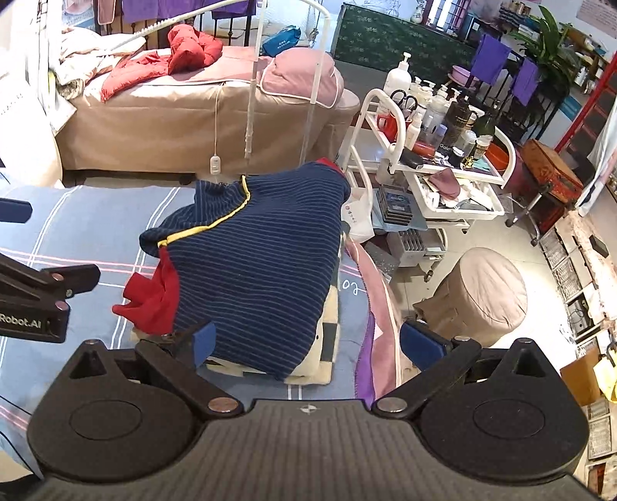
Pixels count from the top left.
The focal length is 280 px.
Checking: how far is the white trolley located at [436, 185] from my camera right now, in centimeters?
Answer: It's roughly 93.4 cm from the lens.
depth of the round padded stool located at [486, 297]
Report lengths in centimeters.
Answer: That's 96.4 cm.
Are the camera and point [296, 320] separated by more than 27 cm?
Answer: Yes.
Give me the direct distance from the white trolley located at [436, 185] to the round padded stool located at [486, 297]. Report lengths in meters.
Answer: Estimated: 0.488 m.
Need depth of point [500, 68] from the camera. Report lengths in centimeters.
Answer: I'd say 152.1 cm.
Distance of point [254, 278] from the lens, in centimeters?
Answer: Somewhere near 34.9 cm.
